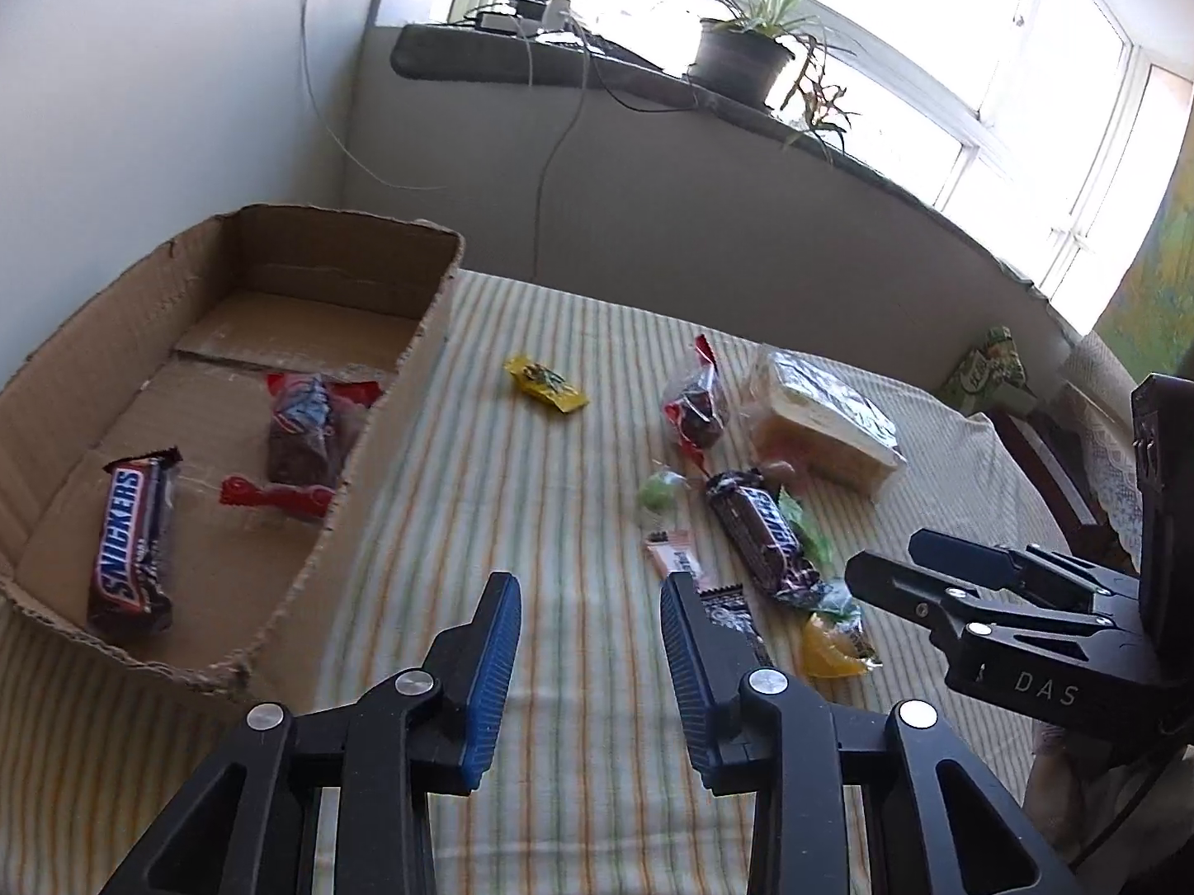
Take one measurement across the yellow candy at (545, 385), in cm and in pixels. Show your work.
True size ≈ 4.8 cm
Edge pixels: (506, 362), (581, 407)
Apparent size = sqrt((581 - 506)^2 + (407 - 362)^2) = 87 px
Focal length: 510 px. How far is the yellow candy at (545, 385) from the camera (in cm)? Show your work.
Distance = focal length * true size / apparent size = 510 * 4.8 / 87 = 28.1 cm
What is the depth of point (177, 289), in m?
0.206
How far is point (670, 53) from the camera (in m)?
1.055
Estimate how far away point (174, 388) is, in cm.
19.7
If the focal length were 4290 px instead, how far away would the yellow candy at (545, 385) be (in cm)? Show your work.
Distance = focal length * true size / apparent size = 4290 * 4.8 / 87 = 236.7 cm
